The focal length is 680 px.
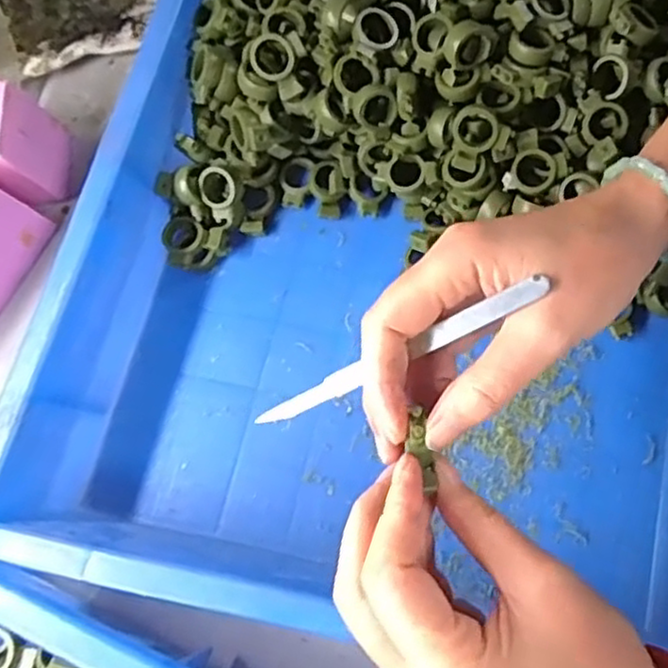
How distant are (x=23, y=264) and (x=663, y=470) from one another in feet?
1.396

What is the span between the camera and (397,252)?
44.0 cm

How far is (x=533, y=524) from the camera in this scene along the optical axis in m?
0.386

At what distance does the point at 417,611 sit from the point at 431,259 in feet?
0.410

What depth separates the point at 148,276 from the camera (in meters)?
0.460

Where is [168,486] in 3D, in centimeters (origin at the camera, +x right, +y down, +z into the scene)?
(-9.3, 8.9, 43.9)

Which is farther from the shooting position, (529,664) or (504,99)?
(504,99)

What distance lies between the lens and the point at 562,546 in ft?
1.245

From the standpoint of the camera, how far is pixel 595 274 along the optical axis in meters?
0.250

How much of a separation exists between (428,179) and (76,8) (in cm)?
32.2

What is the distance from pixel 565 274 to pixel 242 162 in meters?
0.254

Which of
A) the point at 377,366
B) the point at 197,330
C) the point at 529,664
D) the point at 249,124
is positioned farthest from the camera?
the point at 197,330

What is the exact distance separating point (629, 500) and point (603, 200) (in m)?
0.198

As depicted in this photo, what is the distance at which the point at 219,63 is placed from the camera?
16.77 inches

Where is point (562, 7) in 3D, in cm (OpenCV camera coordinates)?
(13.5, -19.4, 37.2)

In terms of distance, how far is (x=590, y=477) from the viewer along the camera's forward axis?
38.5 centimetres

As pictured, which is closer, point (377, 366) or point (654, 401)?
point (377, 366)

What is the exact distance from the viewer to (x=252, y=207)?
458 mm

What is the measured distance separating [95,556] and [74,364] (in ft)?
0.352

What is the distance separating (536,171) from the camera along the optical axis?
1.285 feet

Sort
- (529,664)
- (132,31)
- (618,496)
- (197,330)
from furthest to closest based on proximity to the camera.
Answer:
(132,31) → (197,330) → (618,496) → (529,664)

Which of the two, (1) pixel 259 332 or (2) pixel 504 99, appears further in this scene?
(1) pixel 259 332

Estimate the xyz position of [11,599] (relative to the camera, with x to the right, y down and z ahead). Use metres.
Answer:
(-0.143, 0.121, 0.360)
